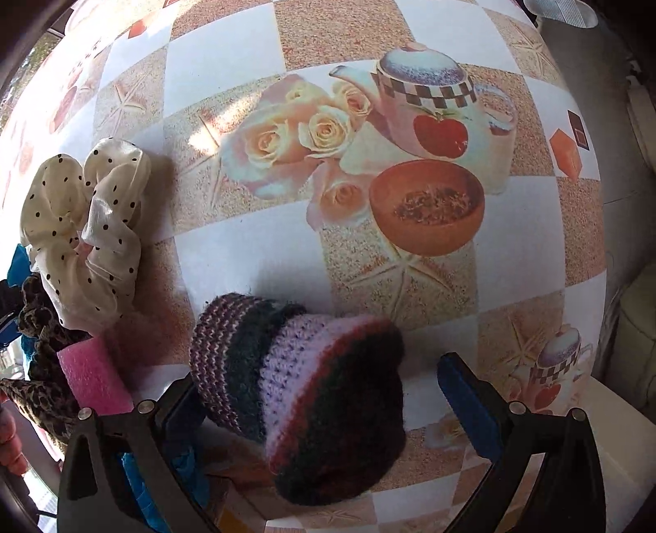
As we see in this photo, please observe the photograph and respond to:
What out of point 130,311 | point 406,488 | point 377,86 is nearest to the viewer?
point 377,86

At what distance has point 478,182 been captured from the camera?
0.093 metres

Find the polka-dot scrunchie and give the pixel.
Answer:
(82, 229)

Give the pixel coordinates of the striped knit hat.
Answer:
(304, 394)

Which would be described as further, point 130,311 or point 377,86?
point 130,311

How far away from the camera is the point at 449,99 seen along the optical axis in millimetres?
85

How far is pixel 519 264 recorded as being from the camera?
10.0 cm

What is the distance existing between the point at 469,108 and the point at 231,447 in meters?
0.228

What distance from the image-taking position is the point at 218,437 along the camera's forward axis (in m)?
0.122

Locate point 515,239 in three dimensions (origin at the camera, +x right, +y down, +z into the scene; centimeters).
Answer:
(9.0, -2.0, 9.8)

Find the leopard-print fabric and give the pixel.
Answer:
(40, 347)

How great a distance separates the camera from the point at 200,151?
9.0 centimetres

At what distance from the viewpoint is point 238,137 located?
9.0cm

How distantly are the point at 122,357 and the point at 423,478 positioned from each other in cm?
21.8

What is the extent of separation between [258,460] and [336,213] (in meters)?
0.151

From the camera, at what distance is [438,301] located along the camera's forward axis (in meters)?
0.105

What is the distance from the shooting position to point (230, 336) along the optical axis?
7.8 cm

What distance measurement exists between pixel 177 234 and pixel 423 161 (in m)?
0.112

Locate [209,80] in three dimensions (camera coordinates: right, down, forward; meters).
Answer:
(-0.058, -0.096, 0.082)

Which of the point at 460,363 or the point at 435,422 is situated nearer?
the point at 460,363
